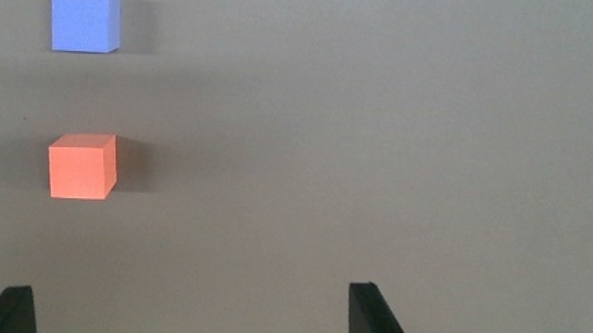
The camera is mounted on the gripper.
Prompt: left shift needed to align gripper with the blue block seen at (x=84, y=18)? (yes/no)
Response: yes

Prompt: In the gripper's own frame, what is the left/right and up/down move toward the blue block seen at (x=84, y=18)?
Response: 135 mm left / 98 mm up

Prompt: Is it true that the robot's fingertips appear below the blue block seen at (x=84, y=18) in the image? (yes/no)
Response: yes

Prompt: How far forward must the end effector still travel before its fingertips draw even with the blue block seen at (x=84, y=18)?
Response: about 410 mm

